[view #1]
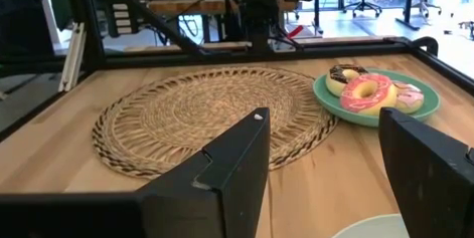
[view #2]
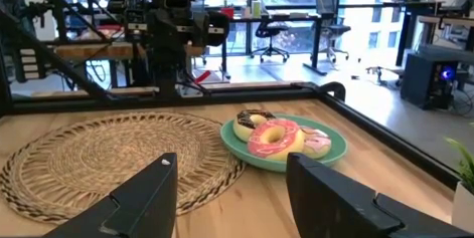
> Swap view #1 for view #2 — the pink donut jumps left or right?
Left
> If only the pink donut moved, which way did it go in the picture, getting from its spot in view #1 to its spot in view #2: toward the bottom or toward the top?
Toward the bottom
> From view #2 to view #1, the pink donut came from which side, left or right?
Left
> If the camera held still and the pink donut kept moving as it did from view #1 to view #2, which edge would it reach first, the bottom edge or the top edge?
The bottom edge
